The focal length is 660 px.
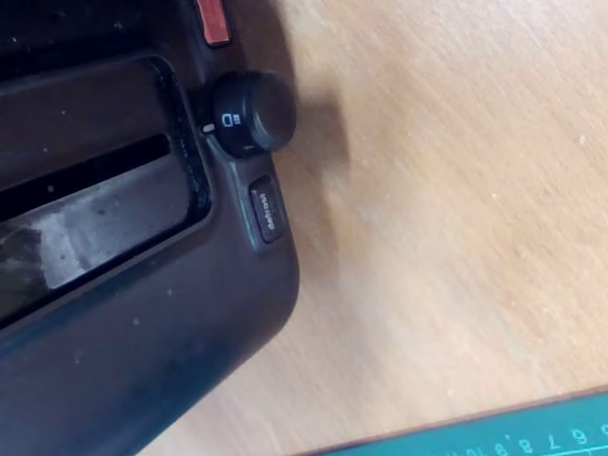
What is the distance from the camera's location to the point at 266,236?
31.8cm

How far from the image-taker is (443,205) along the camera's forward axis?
1.029 feet

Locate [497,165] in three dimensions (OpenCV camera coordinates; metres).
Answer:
(0.085, -0.027, 0.293)

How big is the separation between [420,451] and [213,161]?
0.639ft

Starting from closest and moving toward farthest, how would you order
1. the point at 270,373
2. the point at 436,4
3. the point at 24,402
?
the point at 24,402 < the point at 436,4 < the point at 270,373

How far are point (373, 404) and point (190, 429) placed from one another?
0.545 feet

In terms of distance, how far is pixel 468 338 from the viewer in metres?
0.33

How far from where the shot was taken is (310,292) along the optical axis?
14.81 inches

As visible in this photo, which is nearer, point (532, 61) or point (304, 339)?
point (532, 61)

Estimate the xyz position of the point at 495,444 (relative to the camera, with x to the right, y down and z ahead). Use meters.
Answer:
(0.095, 0.107, 0.326)

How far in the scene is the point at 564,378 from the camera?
30.5 centimetres

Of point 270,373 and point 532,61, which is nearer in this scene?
point 532,61

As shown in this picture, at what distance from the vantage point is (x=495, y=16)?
273mm

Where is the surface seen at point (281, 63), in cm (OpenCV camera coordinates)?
(-1.1, -8.3, 33.7)

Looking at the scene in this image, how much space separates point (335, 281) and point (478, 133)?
4.60 inches

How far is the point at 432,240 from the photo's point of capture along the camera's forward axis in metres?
0.32

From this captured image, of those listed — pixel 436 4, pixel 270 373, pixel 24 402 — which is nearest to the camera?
pixel 24 402

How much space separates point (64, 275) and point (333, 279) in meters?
0.17

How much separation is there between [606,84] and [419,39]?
3.12 inches

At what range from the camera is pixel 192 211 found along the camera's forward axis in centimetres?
27.8

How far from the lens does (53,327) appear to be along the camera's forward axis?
21.5 centimetres

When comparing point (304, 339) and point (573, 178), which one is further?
point (304, 339)

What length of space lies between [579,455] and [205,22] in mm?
254
